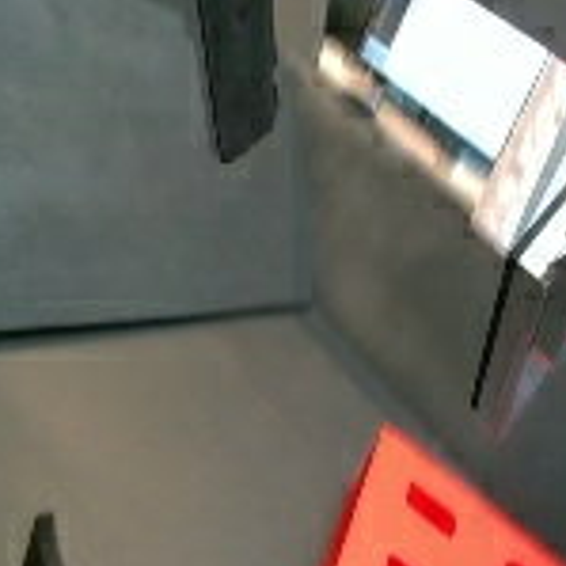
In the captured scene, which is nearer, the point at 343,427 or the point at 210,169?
the point at 343,427

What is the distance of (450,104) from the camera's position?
221.4 cm

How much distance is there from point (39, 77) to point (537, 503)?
0.475m

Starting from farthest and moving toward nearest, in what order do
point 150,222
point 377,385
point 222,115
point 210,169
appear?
point 377,385 > point 210,169 > point 150,222 > point 222,115

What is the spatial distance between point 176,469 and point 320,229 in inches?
12.68

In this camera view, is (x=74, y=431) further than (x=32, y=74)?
No

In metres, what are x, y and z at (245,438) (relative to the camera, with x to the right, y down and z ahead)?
(-0.027, 0.085, 0.427)

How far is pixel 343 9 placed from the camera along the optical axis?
9.070 feet

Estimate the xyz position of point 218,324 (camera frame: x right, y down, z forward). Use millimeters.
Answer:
(-56, 28, 525)

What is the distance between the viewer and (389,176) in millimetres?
613

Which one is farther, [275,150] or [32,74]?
[275,150]

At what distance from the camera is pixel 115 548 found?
30.9cm

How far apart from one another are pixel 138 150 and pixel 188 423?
0.176 meters

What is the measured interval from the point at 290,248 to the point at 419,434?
0.642ft

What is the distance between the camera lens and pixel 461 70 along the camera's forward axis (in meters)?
2.194

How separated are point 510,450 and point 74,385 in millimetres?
376

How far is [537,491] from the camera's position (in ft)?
1.664

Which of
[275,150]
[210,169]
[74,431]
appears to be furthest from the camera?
[275,150]

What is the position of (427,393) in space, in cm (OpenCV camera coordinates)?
(14.2, 8.1, 56.9)

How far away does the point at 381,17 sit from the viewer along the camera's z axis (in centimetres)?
232.6

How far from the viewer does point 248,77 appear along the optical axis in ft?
0.527

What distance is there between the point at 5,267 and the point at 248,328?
8.54 inches

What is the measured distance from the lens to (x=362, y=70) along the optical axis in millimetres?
2353
